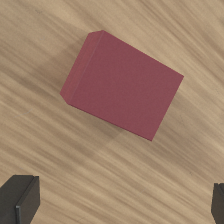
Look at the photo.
### How much distance separates the camera from the block at 121,85, in inches?
6.3 inches.

### How much distance separates the camera from the surface at 17,128, in inches?
7.3 inches.

### How much distance separates the camera from the surface at 45,117, in inches?
7.5 inches.

### How much distance separates the camera from the surface at 200,183, in inches?
9.2 inches.

### How much distance separates the camera from the surface at 94,30, in inches?
7.3 inches.

### How much distance separates the camera from the surface at 89,116, in inches?
7.8 inches.

### For this image, determine the depth of the surface at 63,193. (in inches)
8.0 inches.

### Find the distance between the surface at 181,205 and the camera. (in inches)
9.2 inches.

